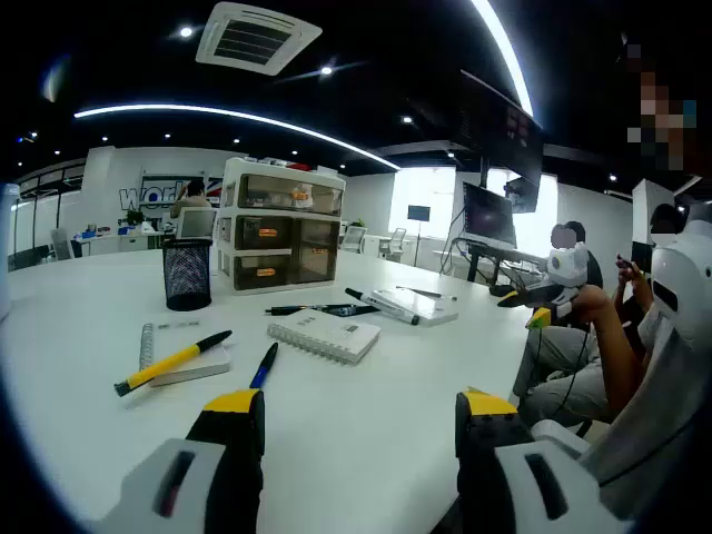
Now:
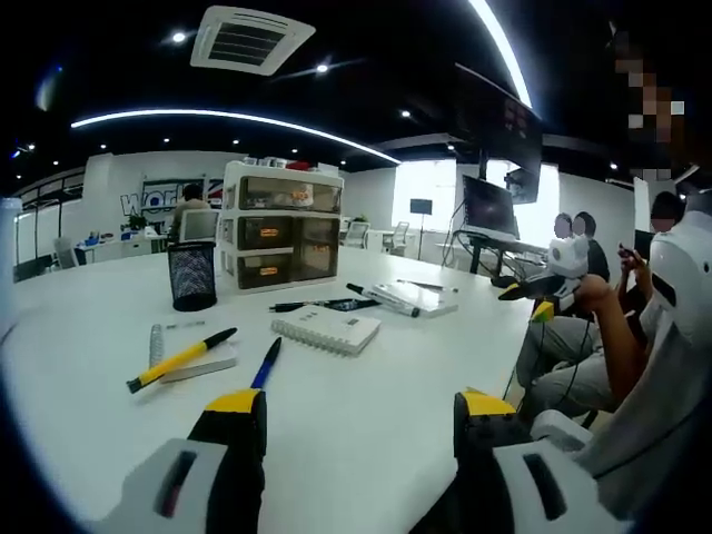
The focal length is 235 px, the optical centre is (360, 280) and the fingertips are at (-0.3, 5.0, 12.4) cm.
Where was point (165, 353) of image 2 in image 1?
[156, 354]
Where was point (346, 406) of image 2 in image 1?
[346, 416]
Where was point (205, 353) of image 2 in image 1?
[197, 356]
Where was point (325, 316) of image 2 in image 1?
[323, 321]
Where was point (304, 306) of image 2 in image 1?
[301, 310]
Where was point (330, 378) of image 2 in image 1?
[330, 387]
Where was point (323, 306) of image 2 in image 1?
[321, 311]
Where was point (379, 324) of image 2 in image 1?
[379, 331]
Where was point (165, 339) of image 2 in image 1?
[156, 340]
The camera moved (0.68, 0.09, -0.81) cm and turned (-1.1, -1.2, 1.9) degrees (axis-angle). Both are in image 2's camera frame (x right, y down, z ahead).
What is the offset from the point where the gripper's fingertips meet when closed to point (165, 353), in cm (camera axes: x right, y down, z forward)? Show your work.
Match in image 1: (156, 354)
Lens distortion: too large to triangulate
Estimated depth ≈ 16.1 cm
Right of the camera ≈ -19.0 cm
Down from the camera ≈ 7.2 cm
Offset = (right, down, depth) - fingertips = (-19.0, 7.2, 16.1) - (-0.3, 5.0, 12.4) = (-18.7, 2.2, 3.7) cm
Between the fingers? no
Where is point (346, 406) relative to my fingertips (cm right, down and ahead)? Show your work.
Match in image 1: (346, 416)
Lens distortion: too large to triangulate
Estimated depth ≈ 16.1 cm
Right of the camera ≈ -1.1 cm
Down from the camera ≈ 9.7 cm
Offset = (right, down, depth) - fingertips = (-1.1, 9.7, 16.1) - (-0.3, 5.0, 12.4) = (-0.8, 4.7, 3.7) cm
Between the fingers? no
